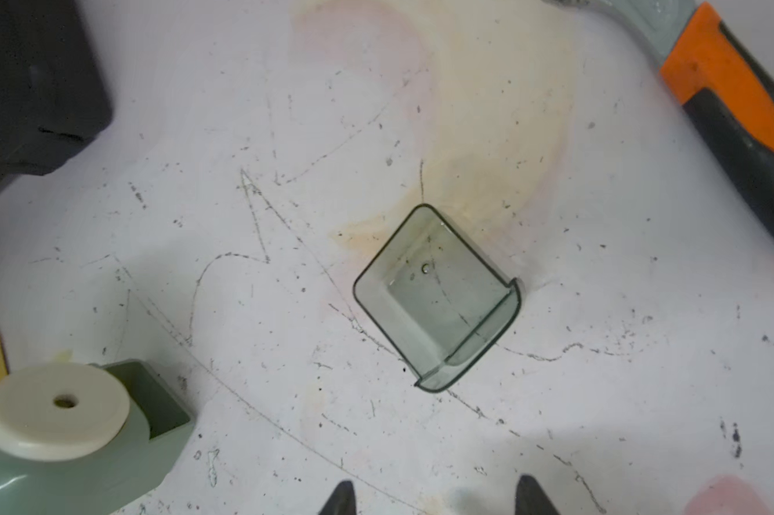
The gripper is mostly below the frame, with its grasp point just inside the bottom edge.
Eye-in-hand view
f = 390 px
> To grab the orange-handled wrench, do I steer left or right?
right
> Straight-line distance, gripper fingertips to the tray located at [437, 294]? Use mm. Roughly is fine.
99 mm
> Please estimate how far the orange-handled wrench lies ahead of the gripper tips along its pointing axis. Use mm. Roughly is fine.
77 mm
